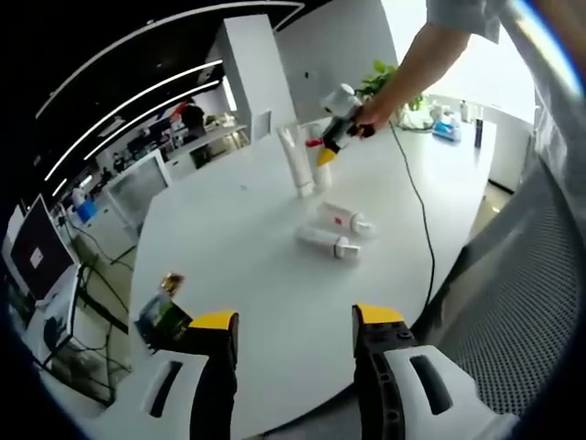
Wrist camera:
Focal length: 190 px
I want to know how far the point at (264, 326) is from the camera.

It's about 23.9 centimeters away.

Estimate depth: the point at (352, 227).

Maybe 33.6 centimeters.

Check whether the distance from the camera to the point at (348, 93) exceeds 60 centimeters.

No

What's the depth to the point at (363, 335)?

7.8 centimeters from the camera.

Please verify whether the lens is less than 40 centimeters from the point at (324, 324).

Yes

